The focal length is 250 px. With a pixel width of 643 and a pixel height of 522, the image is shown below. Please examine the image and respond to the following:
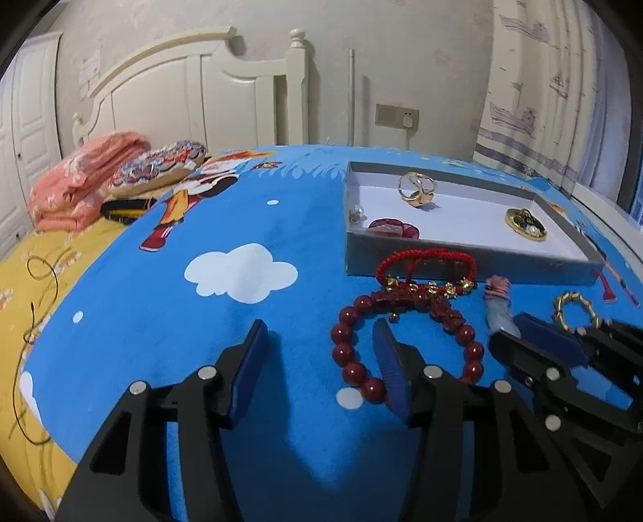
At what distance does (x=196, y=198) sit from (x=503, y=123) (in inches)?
32.73

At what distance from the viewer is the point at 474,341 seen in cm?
11.4

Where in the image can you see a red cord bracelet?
[426,261]

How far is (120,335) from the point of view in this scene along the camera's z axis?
0.119 meters

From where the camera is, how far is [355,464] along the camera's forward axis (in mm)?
76

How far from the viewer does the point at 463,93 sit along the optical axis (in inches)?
27.42

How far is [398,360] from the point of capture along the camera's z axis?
0.278 feet

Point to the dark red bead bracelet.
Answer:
(350,361)

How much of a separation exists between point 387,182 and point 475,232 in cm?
12.3

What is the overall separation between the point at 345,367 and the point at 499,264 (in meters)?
0.131

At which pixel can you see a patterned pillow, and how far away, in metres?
(157, 167), 0.574 metres

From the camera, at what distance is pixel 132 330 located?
0.408ft

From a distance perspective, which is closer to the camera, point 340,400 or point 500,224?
point 340,400

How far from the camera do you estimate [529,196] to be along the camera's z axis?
260 millimetres

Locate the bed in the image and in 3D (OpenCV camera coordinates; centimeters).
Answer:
(281, 225), at (-3.5, -3.6, 22.3)

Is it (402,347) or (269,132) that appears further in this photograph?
(269,132)

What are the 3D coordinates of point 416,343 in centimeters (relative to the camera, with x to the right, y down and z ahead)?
(5.3, 4.4, 12.4)

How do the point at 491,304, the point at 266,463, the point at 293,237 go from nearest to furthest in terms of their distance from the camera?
the point at 266,463 < the point at 491,304 < the point at 293,237

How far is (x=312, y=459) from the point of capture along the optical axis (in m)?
0.078

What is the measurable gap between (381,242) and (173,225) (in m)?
0.216

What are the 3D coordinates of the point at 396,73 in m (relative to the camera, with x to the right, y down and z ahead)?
(0.290, -0.730, 0.705)
